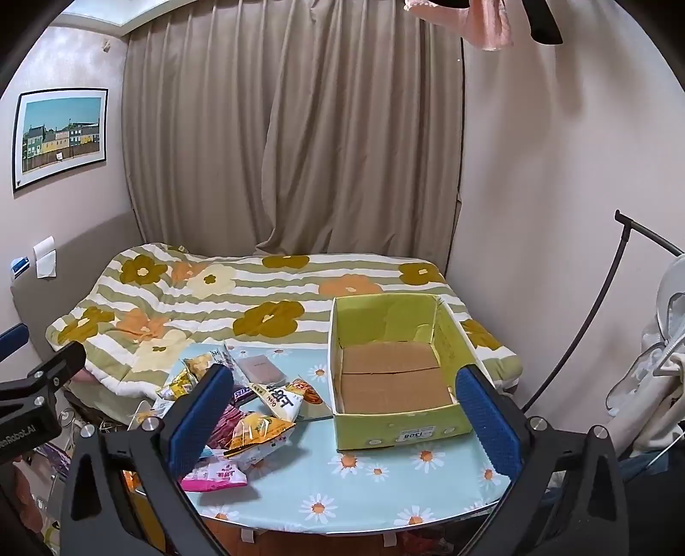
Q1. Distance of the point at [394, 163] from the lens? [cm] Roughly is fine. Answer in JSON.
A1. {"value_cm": 131}

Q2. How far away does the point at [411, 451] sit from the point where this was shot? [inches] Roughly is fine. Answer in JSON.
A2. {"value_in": 14}

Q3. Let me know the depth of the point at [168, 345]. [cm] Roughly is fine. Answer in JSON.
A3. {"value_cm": 75}

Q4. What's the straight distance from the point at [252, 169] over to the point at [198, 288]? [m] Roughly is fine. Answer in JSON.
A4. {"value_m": 0.70}

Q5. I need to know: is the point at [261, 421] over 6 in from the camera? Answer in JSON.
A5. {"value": true}

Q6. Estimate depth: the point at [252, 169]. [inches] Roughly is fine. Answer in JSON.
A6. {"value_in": 50}

